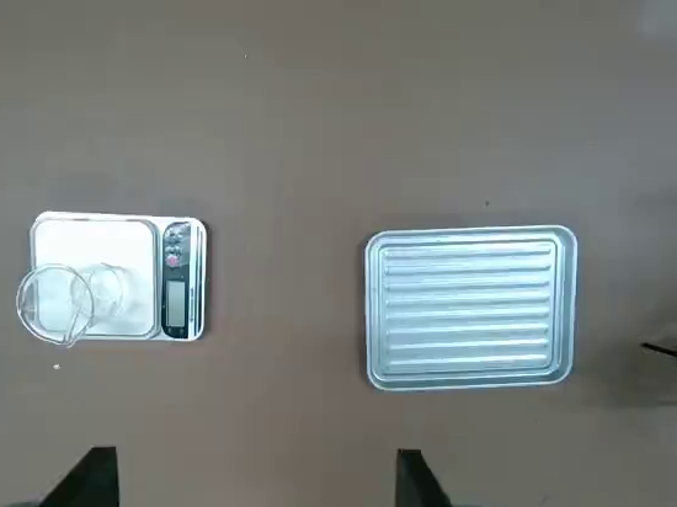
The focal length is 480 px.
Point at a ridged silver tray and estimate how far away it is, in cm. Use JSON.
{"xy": [470, 307], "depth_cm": 59.1}
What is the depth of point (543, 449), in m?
0.618
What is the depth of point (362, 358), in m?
0.601
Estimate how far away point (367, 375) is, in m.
0.604
